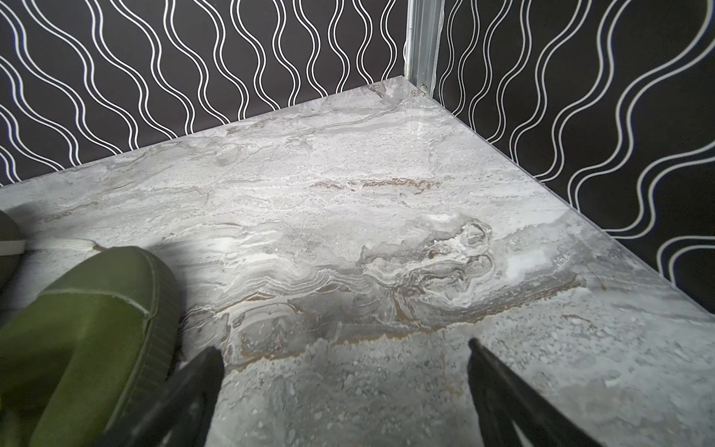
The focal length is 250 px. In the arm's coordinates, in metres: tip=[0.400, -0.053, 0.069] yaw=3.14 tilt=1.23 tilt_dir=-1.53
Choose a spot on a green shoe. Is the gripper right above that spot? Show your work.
Green shoe: at (88, 343)
Where the gripper would land: (359, 397)
Error right in the picture ~ -0.137 m
Error up in the picture ~ 0.016 m
Picture right, in the arm's axes = (cos(yaw), sin(yaw)) = (cos(3.14), sin(3.14)) = (-1.000, 0.002)
Picture up, in the arm's axes = (-sin(yaw), cos(yaw)) = (-0.002, -1.000)
Move = error right * picture right + error up * picture up = -0.137 * (-1.000, 0.002) + 0.016 * (-0.002, -1.000) = (0.137, -0.016) m
Target = tip + move = (0.400, -0.053) + (0.137, -0.016) = (0.537, -0.069) m
Distance to move = sqrt(0.137**2 + (-0.016)**2) = 0.138 m
Lined up (within 0.02 m)? 0.138 >= 0.02, so no
